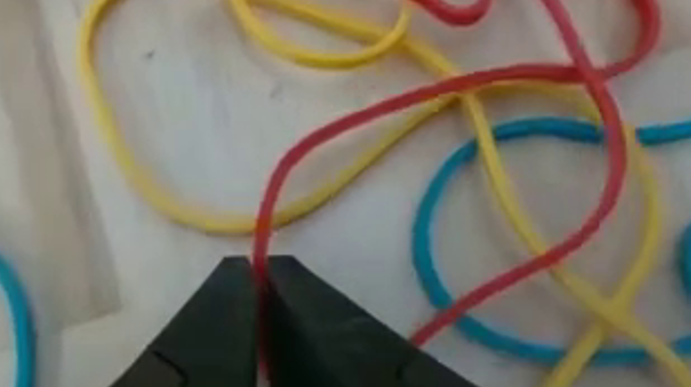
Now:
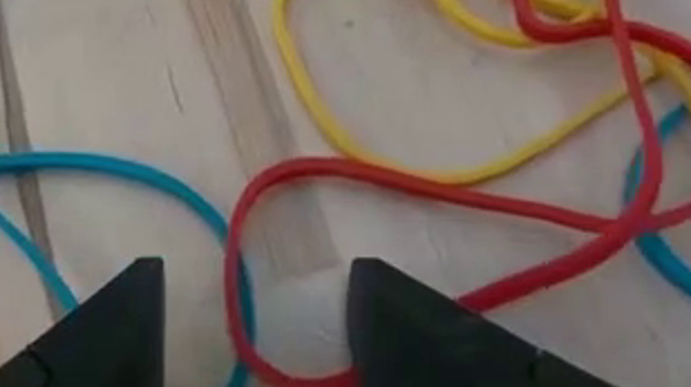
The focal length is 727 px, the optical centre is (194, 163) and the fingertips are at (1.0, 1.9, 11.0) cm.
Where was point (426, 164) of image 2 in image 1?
[223, 204]
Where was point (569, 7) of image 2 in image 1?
[374, 33]
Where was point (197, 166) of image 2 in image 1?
out of view
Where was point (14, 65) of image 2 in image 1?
out of view
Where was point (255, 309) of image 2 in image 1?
[38, 358]
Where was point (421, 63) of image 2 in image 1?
[219, 96]
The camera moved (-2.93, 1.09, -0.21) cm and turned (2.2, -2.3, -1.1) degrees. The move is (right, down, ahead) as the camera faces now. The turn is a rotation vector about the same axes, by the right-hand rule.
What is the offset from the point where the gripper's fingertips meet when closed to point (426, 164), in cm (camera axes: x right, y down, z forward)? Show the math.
In image 1: (223, 204)
Lens distortion: small
Without the rotation = (223, 204) rotated by (-2.2, 2.3, 1.1) degrees = (251, 233)
Shift in x = 251 − 426 = -175 px
Pixels from centre = 251 − 194 = 57 px
Depth = (focal length × move right − pixels from centre × move ahead) ÷ shift = (727 × (-2.93) − 57 × (-0.21)) ÷ (-175) = (-2130.11 − (-11.97)) ÷ (-175) = -2118.14 ÷ (-175) = 12.1 cm
Right of the camera = (x − centre x) × depth ÷ focal length = (426 − 194) × 12.1 ÷ 727 = 3.9 cm
Down from the camera = (y − centre y) × depth ÷ focal length = (164 − 163) × 12.1 ÷ 727 = 0.0 cm
Offset = (right, down, depth) − fingertips = (3.9, 0.0, 12.1) − (1.0, 1.9, 11.0) = (2.9, -1.9, 1.1) cm
Between the fingers? no
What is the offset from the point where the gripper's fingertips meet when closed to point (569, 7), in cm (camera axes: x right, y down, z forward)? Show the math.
In image 1: (374, 33)
Lens distortion: small
Without the rotation = (374, 33) rotated by (-2.2, 2.3, 1.1) degrees = (406, 64)
Shift in x = 406 − 569 = -163 px
Pixels from centre = 406 − 194 = 212 px
Depth = (focal length × move right − pixels from centre × move ahead) ÷ shift = (727 × (-2.93) − 212 × (-0.21)) ÷ (-163) = (-2130.11 − (-44.52)) ÷ (-163) = -2085.59 ÷ (-163) = 12.8 cm
Right of the camera = (x − centre x) × depth ÷ focal length = (569 − 194) × 12.8 ÷ 727 = 6.6 cm
Down from the camera = (y − centre y) × depth ÷ focal length = (7 − 163) × 12.8 ÷ 727 = -2.7 cm
Offset = (right, down, depth) − fingertips = (6.6, -2.7, 12.8) − (1.0, 1.9, 11.0) = (5.6, -4.6, 1.8) cm
Between the fingers? no
